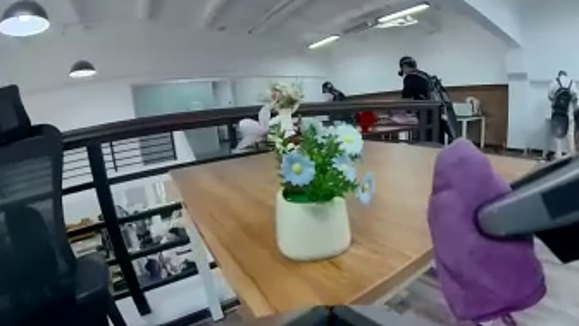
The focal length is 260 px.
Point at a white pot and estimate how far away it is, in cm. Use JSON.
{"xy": [309, 230], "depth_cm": 32.2}
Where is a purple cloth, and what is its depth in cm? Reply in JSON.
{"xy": [490, 278], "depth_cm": 17.1}
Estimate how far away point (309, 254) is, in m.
0.325
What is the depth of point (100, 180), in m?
0.894
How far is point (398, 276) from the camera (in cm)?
30.0
